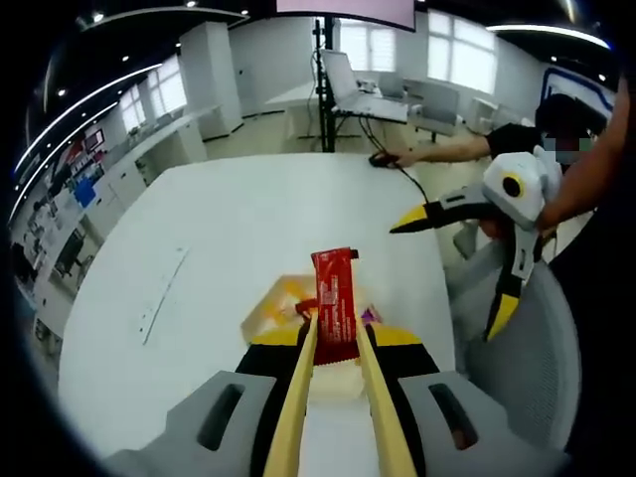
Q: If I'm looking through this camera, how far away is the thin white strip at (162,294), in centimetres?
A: 34.3
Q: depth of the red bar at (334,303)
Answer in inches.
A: 5.5
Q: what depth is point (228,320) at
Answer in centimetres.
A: 31.4
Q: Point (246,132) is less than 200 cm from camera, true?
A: no
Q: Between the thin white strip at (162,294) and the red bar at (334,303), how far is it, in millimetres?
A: 444
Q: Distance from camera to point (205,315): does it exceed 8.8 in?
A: yes
